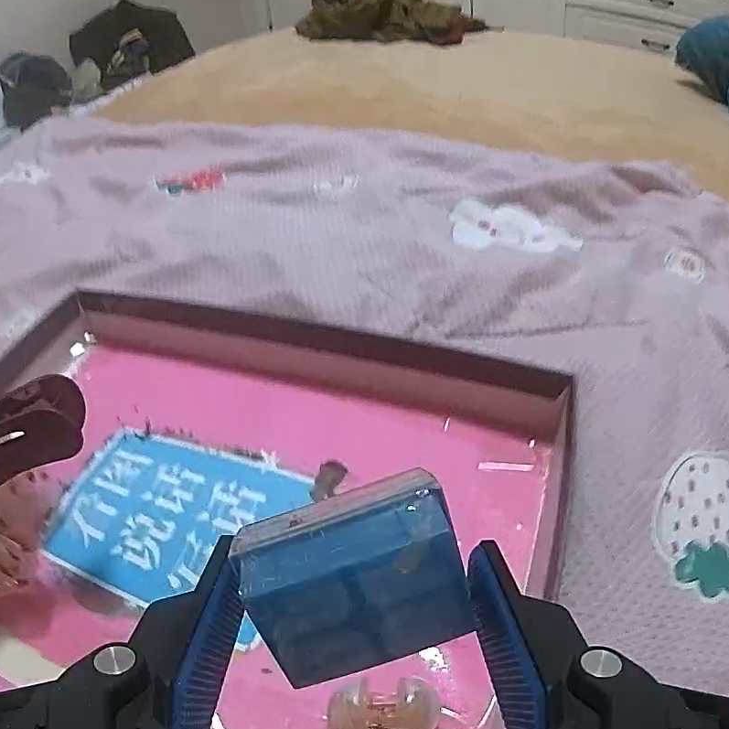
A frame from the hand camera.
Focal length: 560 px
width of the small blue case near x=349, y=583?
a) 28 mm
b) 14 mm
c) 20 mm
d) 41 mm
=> d) 41 mm
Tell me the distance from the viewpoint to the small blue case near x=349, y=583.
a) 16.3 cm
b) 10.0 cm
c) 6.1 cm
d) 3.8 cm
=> b) 10.0 cm
